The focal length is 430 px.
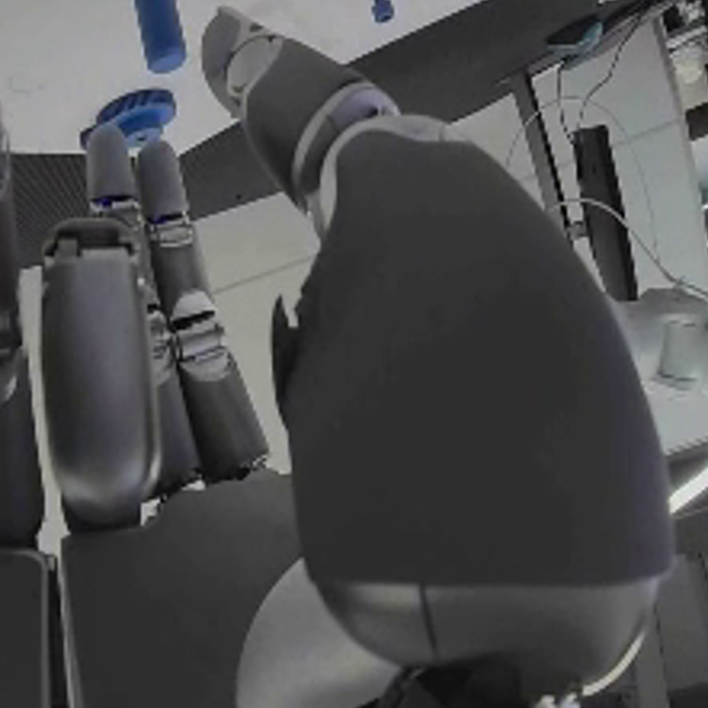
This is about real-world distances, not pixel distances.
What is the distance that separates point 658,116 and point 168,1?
1.676m

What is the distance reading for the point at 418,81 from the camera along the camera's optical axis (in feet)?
1.874

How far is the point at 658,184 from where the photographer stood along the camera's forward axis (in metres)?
1.282

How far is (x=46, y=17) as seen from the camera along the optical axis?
0.414 ft

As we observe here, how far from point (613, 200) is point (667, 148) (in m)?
0.966

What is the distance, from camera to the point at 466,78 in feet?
2.255

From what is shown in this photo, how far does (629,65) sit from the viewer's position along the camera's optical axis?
47.24 inches

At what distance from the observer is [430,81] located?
0.597 meters

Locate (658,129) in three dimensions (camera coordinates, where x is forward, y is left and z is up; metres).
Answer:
(1.235, -1.100, 0.552)

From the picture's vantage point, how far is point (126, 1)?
0.478 ft

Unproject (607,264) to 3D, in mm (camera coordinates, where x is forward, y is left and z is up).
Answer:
(766, -498, 115)

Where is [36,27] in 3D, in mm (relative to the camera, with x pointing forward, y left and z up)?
(128, 138, 109)

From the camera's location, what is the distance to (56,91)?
0.186 meters

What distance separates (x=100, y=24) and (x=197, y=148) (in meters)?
0.302

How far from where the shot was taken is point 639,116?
1.242 m
